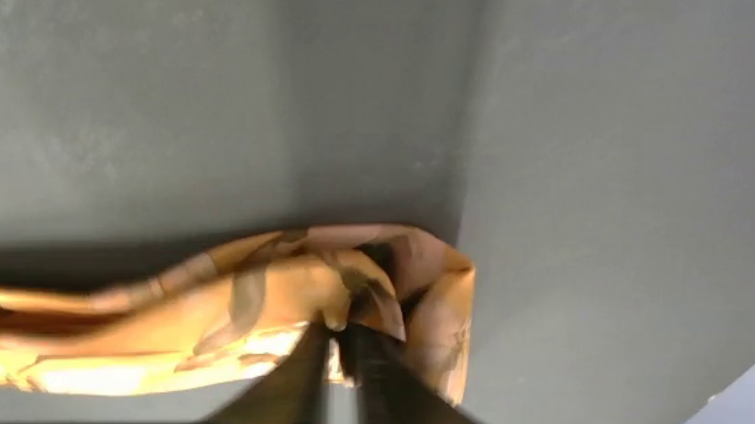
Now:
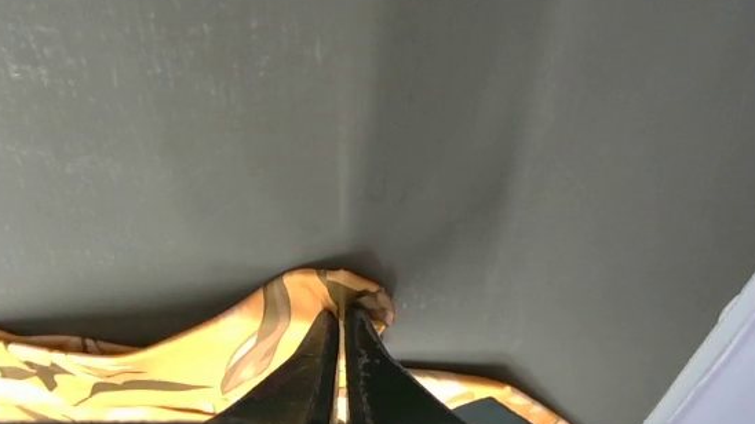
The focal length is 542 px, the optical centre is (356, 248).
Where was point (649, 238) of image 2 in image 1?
out of view
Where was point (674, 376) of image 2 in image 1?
out of view
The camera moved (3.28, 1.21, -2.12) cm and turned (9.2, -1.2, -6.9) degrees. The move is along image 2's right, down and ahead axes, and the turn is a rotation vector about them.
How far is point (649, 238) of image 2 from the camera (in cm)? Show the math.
Same point in image 1: out of view, so can't triangulate
Depth ≈ 12.5 cm
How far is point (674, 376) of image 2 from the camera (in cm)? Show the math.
Same point in image 1: out of view, so can't triangulate
Depth ≈ 15.7 cm
